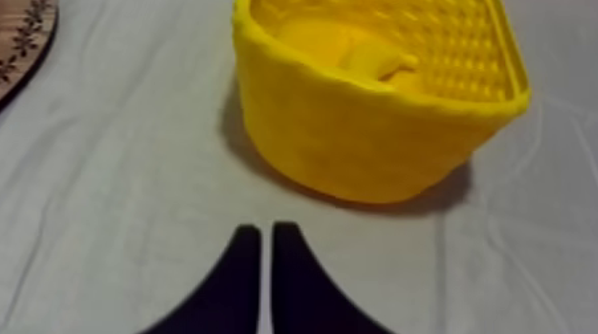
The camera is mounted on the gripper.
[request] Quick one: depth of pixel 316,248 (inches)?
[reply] Looks like 12.2in.
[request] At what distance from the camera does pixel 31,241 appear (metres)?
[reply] Depth: 0.264m.
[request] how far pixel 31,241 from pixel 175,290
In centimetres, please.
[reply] Just about 8.9cm.
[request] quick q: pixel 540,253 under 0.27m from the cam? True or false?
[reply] False.
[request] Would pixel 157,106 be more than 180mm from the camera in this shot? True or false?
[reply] True.
